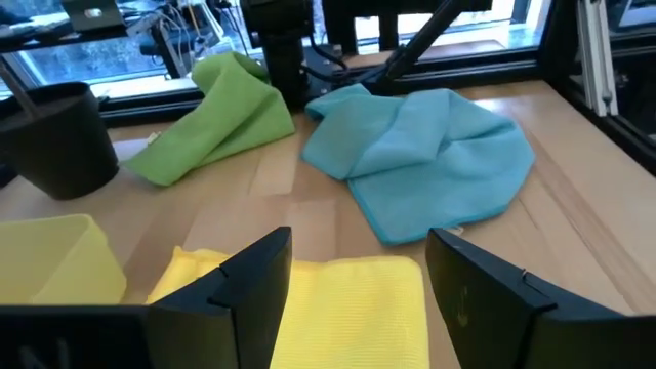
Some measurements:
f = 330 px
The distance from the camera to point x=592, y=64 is 36 centimeters.
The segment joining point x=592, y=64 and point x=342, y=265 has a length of 36 centimeters.
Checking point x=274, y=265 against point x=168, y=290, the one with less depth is point x=274, y=265.
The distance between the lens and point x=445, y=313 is 9 centimeters.
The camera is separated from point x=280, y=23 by 40 centimeters.
